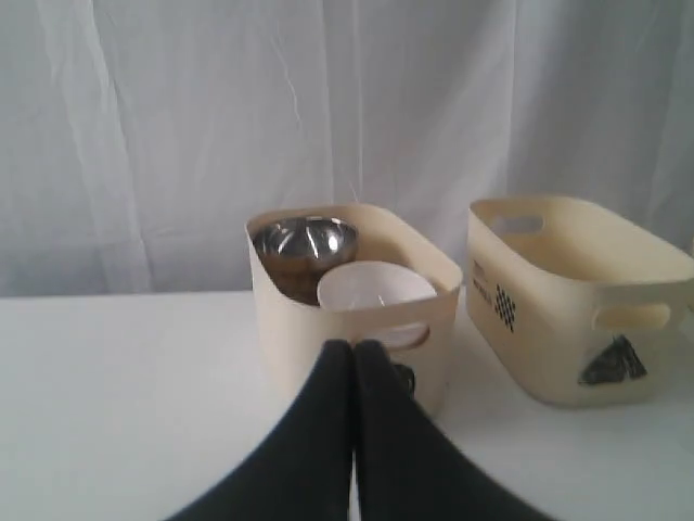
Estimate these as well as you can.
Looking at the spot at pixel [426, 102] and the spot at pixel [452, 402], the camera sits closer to the spot at pixel [452, 402].
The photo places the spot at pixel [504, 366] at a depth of 614 millimeters.
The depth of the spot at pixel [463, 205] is 813 millimeters.
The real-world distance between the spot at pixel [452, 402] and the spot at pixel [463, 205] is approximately 347 millimeters.
